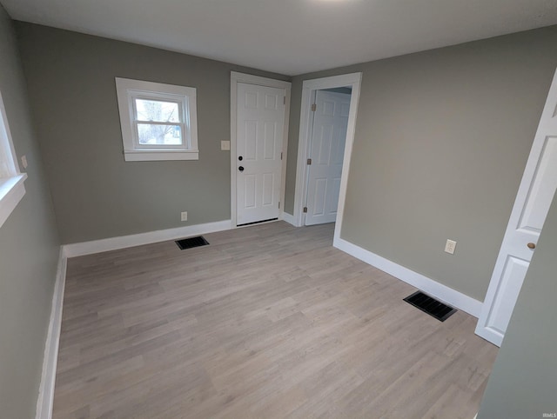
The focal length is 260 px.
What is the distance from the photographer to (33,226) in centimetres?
172

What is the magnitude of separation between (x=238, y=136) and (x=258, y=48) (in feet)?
4.19

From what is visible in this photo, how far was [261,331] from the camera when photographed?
6.52 ft

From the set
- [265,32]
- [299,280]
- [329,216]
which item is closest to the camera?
[265,32]

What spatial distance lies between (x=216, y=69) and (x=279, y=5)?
5.94 ft

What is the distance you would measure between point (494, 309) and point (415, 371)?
32.8 inches

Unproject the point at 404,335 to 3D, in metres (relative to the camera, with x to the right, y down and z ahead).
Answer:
(0.98, 0.98, 2.03)

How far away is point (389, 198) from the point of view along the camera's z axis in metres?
2.84

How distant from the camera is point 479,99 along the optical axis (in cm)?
208

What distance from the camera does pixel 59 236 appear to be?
2.78 m

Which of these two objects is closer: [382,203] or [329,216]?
[382,203]

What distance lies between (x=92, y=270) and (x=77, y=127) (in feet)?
4.84

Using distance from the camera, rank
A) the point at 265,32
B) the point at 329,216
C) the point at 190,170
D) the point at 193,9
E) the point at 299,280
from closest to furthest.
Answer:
the point at 193,9 → the point at 265,32 → the point at 299,280 → the point at 190,170 → the point at 329,216

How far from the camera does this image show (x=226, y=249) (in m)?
3.31

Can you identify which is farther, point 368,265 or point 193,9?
point 368,265

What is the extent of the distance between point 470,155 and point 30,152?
359 cm

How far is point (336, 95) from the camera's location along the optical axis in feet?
12.8

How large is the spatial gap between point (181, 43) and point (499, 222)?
10.9 feet

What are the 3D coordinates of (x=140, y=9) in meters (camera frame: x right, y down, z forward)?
(-1.00, -1.45, 1.87)

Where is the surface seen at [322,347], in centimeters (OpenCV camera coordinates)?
(32, 100, 188)

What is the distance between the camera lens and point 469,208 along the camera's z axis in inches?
87.7

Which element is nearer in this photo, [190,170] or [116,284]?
[116,284]

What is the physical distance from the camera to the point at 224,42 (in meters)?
2.49
